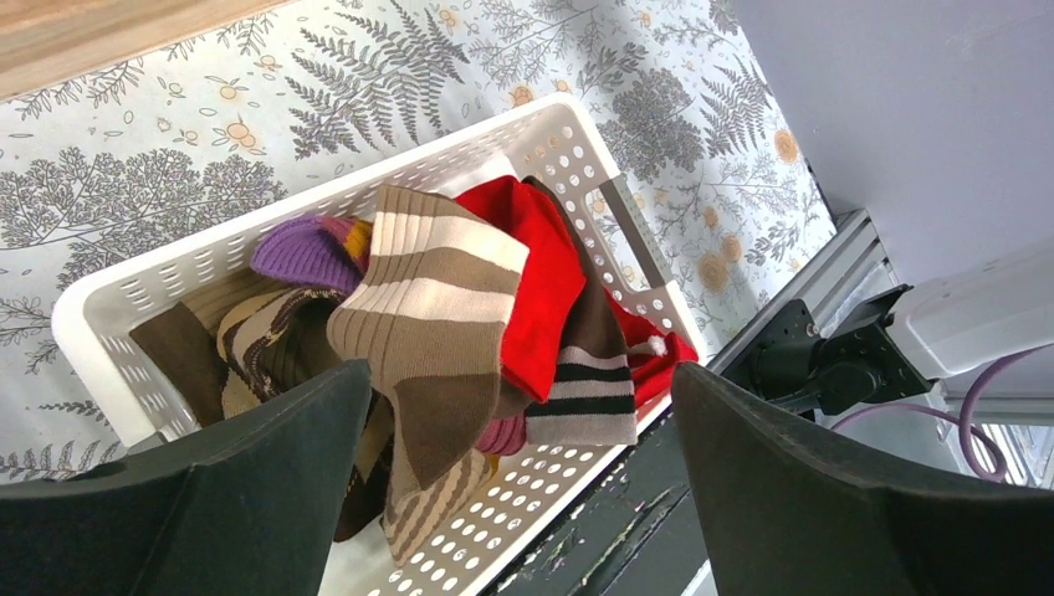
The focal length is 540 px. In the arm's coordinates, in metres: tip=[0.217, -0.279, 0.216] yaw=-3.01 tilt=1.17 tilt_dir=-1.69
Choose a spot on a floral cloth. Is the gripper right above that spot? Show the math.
Floral cloth: at (180, 137)
Going straight down, the gripper lands at: (441, 384)
Offset right in the picture ≈ -0.107 m
Offset up in the picture ≈ 0.143 m
Picture right, in the arm's axes = (cos(yaw), sin(yaw)) = (cos(-3.01), sin(-3.01)) = (-0.991, -0.131)
Picture up, in the arm's axes = (-sin(yaw), cos(yaw)) = (0.131, -0.991)
Move = offset right × picture right + offset up × picture up = -0.107 × (-0.991, -0.131) + 0.143 × (0.131, -0.991) = (0.125, -0.128) m
Target = tip + move = (0.217, -0.279) + (0.125, -0.128) = (0.342, -0.407) m
Distance to move = √(0.125² + (-0.128)²) = 0.179 m
Lined up (within 0.02 m)? 0.179 ≥ 0.02, so no
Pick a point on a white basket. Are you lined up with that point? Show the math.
White basket: at (540, 142)
Going straight down, the gripper lands at: (441, 384)
Offset right in the picture ≈ 0.104 m
Offset up in the picture ≈ 0.179 m
Picture right, in the arm's axes = (cos(yaw), sin(yaw)) = (cos(-3.01), sin(-3.01)) = (-0.991, -0.131)
Picture up, in the arm's axes = (-sin(yaw), cos(yaw)) = (0.131, -0.991)
Move = offset right × picture right + offset up × picture up = 0.104 × (-0.991, -0.131) + 0.179 × (0.131, -0.991) = (-0.080, -0.191) m
Target = tip + move = (0.217, -0.279) + (-0.080, -0.191) = (0.137, -0.470) m
Distance to move = √((-0.080)² + (-0.191)²) = 0.207 m
Lined up (within 0.02 m)? 0.207 ≥ 0.02, so no
